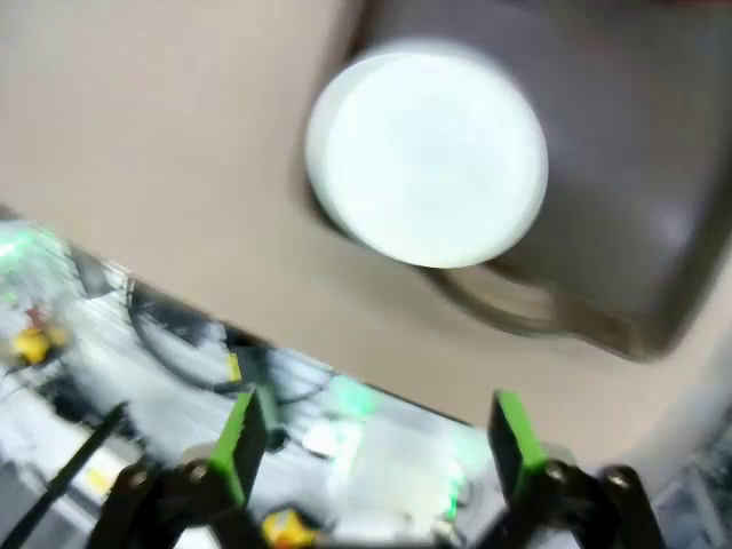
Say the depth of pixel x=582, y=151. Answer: About 23.7 cm.
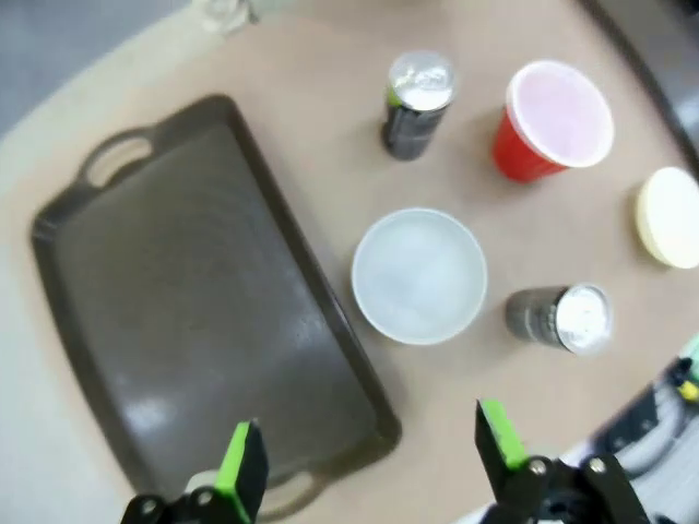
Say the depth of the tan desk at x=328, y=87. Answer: About 38.0 cm.
